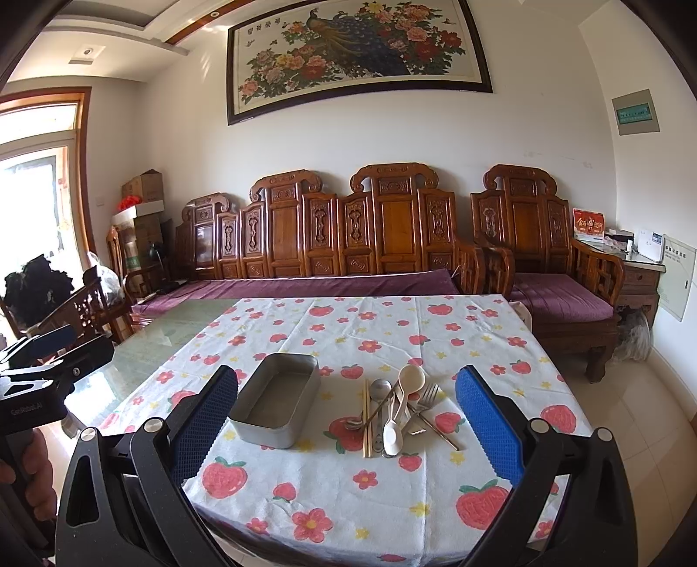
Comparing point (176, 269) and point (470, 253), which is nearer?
point (470, 253)

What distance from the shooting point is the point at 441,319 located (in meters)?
0.743

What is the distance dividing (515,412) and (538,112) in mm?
1961

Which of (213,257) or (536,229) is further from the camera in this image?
(213,257)

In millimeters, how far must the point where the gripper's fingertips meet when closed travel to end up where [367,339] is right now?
566

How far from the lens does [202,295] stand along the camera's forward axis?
1.491 metres

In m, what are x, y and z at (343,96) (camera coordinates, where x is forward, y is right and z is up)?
(1.347, -0.022, 1.239)

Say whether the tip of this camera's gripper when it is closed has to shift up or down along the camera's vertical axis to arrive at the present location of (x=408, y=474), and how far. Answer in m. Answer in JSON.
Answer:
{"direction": "down", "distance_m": 0.222}

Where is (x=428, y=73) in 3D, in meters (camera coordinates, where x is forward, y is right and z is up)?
(1.166, 0.498, 1.340)

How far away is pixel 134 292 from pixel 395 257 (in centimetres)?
182.2

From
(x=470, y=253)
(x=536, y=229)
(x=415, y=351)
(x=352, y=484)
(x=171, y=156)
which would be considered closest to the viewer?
(x=352, y=484)

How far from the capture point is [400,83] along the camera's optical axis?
123.3cm

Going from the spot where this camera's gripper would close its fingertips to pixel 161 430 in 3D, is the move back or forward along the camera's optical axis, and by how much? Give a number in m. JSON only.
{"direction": "back", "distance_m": 0.068}

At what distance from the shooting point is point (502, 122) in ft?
3.904

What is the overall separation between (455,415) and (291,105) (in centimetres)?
184.2

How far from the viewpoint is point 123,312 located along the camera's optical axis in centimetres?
145.4

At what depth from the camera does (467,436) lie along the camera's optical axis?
0.361 m

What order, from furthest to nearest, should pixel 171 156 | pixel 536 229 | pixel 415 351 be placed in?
pixel 171 156
pixel 536 229
pixel 415 351

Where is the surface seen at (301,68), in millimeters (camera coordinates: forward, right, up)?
(1296, -304, 1498)

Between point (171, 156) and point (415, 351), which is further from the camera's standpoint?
point (171, 156)

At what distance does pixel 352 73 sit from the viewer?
1.259 meters

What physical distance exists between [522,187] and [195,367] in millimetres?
1796

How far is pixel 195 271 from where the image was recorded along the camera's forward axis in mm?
1865

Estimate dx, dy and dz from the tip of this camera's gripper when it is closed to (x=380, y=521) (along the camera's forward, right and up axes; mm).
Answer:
(119, 41, -252)

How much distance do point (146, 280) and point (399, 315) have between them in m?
1.830

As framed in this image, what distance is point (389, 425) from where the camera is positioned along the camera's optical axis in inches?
15.19

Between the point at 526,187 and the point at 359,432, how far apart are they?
63.48 inches
